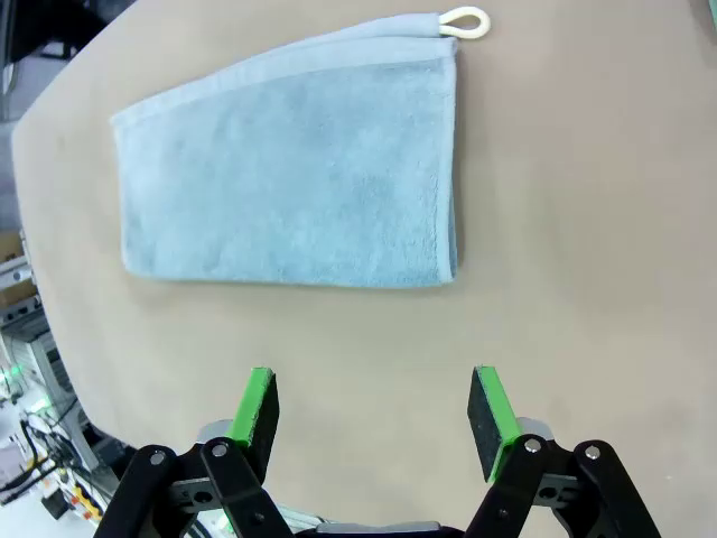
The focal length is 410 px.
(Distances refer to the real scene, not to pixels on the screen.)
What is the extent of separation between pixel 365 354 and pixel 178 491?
0.755 ft

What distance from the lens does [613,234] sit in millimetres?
211

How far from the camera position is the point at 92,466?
4.120 feet

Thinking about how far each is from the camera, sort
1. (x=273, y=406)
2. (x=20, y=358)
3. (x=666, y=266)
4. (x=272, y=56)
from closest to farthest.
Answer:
1. (x=273, y=406)
2. (x=666, y=266)
3. (x=272, y=56)
4. (x=20, y=358)

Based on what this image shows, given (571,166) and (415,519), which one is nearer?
(571,166)

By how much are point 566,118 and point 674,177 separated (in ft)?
0.252

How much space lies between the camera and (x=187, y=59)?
0.993 feet

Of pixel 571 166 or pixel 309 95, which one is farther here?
pixel 309 95

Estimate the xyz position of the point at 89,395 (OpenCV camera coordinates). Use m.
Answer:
(-0.506, 0.221, 0.615)

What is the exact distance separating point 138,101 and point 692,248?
1.593 feet

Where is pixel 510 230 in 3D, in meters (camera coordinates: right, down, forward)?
(0.093, -0.029, 0.238)

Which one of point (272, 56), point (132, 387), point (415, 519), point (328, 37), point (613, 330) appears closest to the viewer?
point (613, 330)

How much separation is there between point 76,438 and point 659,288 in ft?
5.833

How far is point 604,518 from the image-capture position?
0.221 feet

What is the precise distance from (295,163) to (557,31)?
20.1 centimetres

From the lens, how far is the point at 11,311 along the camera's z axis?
2128 millimetres

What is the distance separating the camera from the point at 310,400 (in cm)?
35.3

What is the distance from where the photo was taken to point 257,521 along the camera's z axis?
0.074 m

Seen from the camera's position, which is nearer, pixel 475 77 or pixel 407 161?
pixel 475 77

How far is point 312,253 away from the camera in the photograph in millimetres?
304

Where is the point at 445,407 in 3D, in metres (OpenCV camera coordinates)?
(0.065, 0.100, 0.296)

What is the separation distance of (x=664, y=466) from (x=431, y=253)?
257 millimetres

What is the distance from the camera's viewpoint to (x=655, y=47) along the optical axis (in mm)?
164
